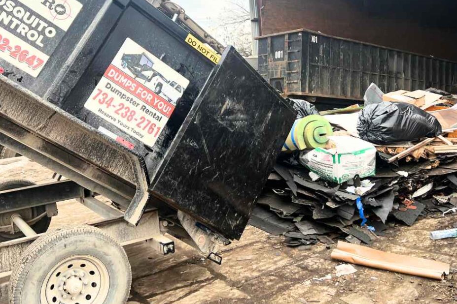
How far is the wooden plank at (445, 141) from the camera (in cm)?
548.0
